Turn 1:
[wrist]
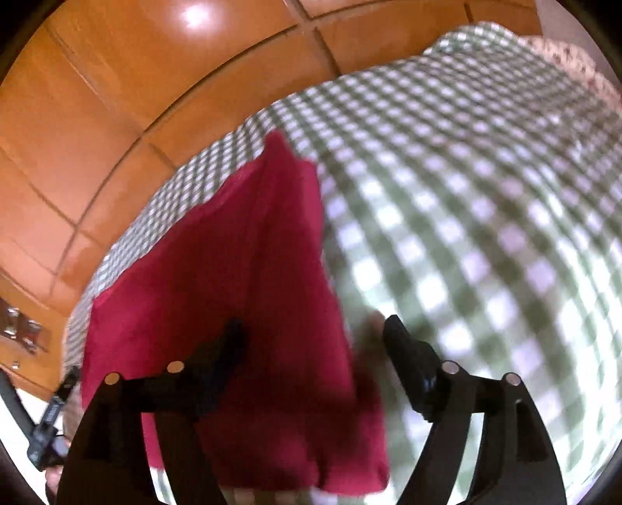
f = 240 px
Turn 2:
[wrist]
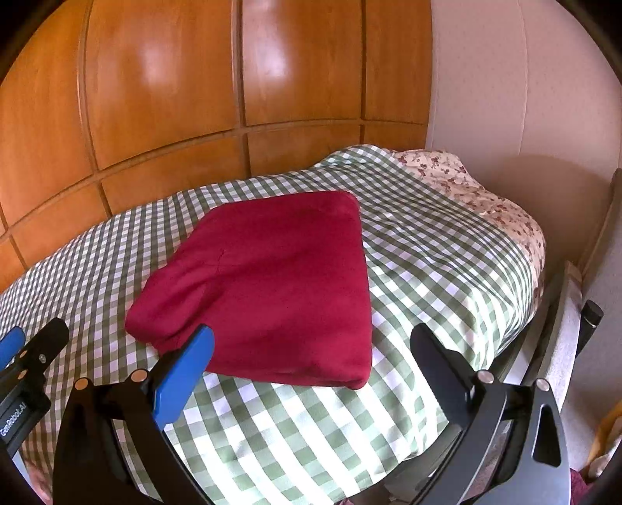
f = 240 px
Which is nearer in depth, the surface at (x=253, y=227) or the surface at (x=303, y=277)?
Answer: the surface at (x=303, y=277)
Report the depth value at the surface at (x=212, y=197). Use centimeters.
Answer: around 48.8cm
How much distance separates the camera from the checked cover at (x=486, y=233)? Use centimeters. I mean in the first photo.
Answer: around 11.5cm
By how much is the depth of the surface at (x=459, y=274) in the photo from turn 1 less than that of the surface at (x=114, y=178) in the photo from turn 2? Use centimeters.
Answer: 30.4cm
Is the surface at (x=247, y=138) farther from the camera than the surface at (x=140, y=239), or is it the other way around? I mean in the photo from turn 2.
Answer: the surface at (x=247, y=138)
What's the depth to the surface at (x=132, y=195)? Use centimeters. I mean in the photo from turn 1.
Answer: around 45.8cm
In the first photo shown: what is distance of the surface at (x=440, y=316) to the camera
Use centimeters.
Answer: around 10.9cm
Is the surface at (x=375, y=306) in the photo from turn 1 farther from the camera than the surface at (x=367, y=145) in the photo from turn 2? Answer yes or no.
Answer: no
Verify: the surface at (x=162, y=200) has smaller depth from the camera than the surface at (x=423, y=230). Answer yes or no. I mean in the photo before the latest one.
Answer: no
